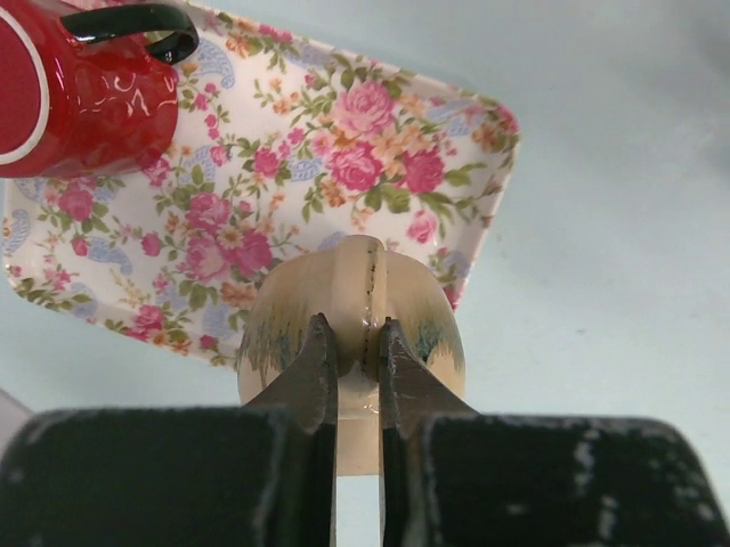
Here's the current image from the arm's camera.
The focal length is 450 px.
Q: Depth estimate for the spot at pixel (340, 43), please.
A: 24.9 centimetres
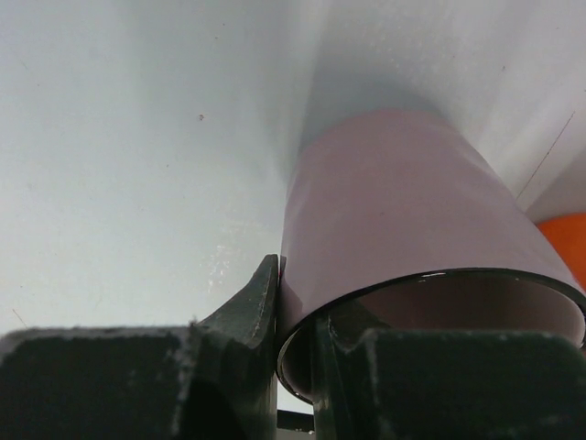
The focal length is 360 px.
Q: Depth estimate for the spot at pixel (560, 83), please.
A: 14.5 centimetres
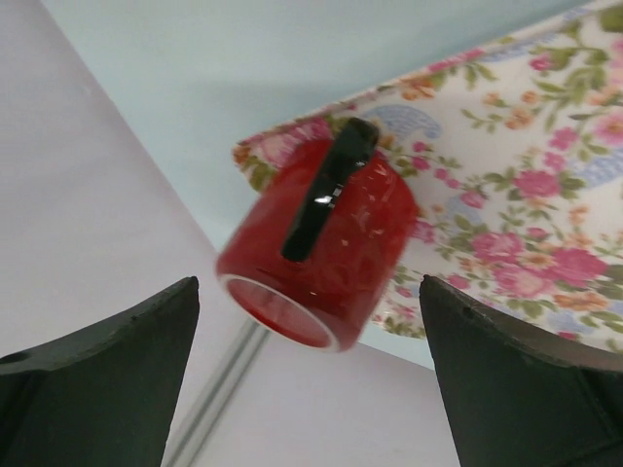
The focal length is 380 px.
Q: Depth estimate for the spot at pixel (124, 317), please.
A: 10.2 centimetres
